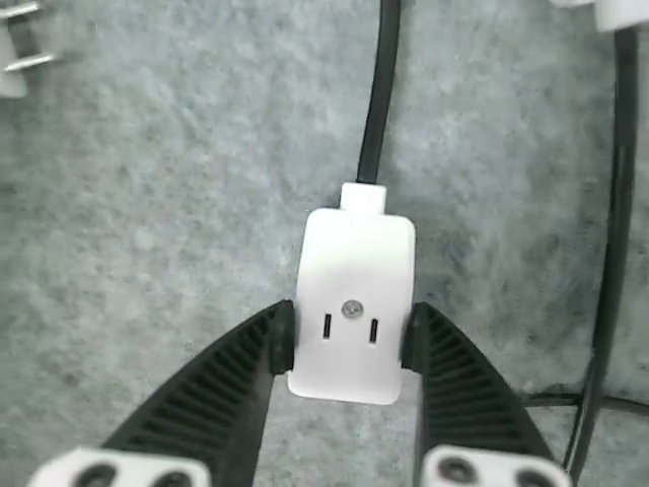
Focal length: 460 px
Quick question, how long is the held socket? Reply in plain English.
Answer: At full length, the held socket measures close to 2.2 inches.
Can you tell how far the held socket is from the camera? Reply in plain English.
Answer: The distance from the camera to the held socket comes out to 4.7 inches.
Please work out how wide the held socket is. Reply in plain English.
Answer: In reality, the held socket is 1.2 inches wide.
